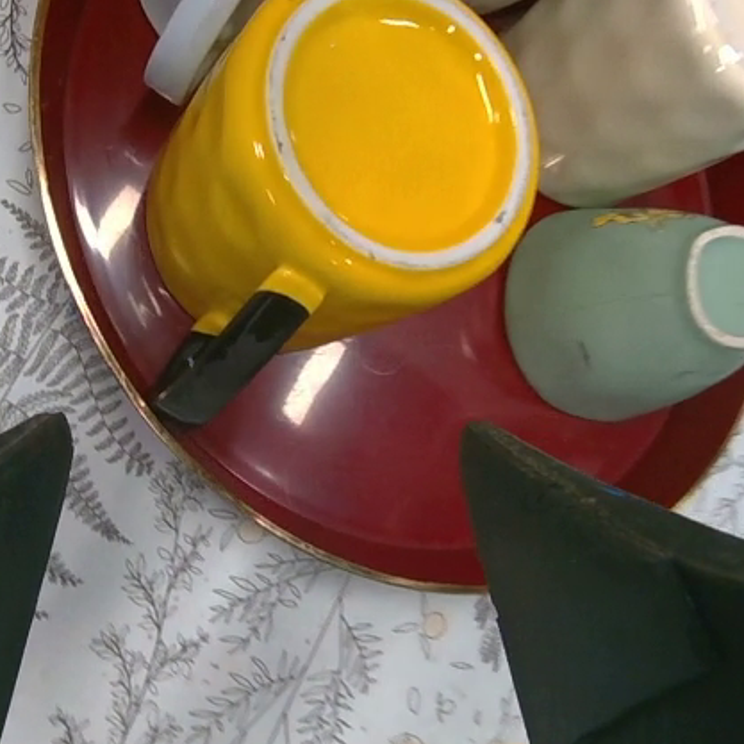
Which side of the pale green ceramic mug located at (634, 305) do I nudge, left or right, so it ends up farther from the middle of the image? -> Left.
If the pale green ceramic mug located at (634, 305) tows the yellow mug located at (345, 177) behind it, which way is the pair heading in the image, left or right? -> Right.
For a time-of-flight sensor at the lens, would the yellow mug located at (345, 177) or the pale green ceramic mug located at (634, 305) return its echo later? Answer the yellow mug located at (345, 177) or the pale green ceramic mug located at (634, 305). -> The pale green ceramic mug.
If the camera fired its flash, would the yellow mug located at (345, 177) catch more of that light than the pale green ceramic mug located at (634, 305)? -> Yes.
